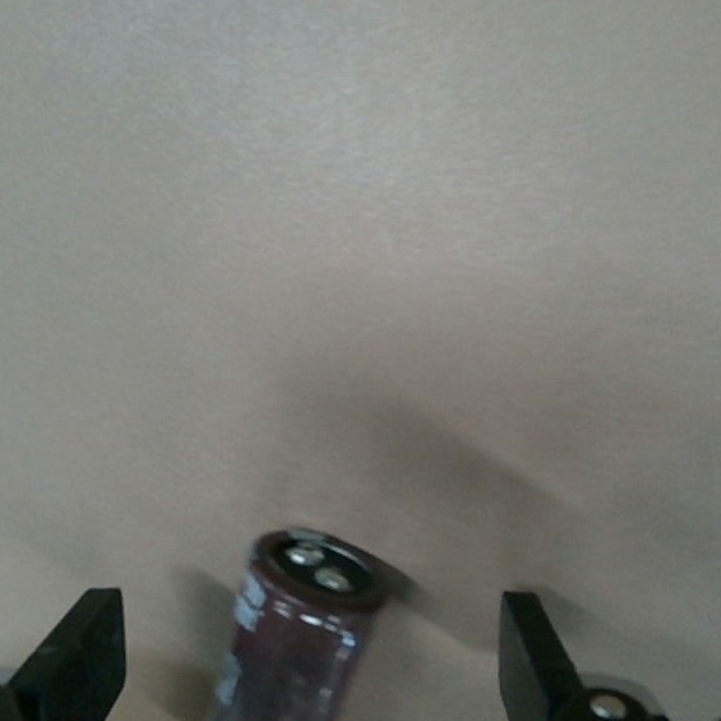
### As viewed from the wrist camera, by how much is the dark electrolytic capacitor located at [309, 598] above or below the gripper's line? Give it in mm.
I'd say 20 millimeters up.

